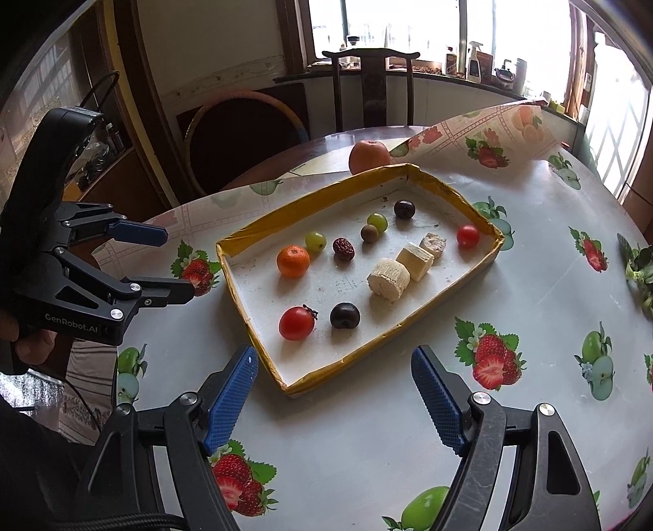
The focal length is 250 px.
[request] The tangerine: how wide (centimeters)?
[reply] 3.5
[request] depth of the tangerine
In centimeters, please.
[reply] 25.9
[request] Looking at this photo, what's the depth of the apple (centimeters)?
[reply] 35.9
